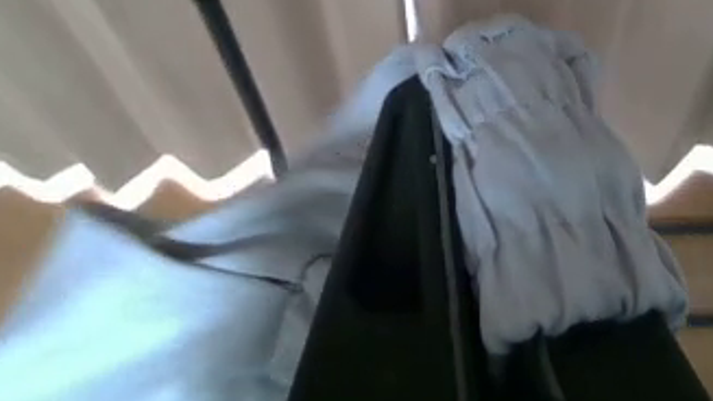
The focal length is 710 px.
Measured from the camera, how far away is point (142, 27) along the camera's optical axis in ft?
3.37

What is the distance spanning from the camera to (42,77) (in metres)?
1.16

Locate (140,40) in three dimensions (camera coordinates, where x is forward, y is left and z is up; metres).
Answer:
(1.061, 0.325, 0.242)

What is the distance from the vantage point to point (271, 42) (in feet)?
3.41

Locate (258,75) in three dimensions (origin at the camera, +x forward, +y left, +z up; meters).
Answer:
(1.108, 0.156, 0.198)

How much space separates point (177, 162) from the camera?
1436 millimetres

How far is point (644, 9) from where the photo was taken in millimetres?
877

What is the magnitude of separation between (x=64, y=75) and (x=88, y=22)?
160 millimetres

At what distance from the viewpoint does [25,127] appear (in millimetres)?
1318

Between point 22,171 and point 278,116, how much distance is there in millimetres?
625

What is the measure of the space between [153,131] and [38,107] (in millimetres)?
195

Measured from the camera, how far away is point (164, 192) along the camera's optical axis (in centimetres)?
150.7

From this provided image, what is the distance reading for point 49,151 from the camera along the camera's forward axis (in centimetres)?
141.1

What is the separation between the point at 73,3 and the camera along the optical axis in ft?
3.23

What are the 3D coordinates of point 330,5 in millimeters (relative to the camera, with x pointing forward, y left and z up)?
(954, 38, 268)
